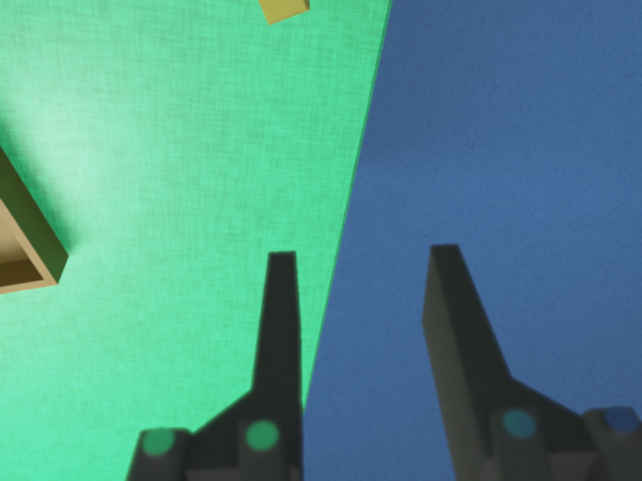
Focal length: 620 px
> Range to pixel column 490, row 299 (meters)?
Looks like 1.545 m.
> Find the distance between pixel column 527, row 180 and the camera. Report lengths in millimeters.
That's 1305 mm.
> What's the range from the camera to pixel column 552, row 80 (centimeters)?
The depth is 115.3 cm.
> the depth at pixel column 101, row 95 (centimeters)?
30.3 cm.
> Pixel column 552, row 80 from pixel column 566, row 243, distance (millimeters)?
~433 mm
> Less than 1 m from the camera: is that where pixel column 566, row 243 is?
no
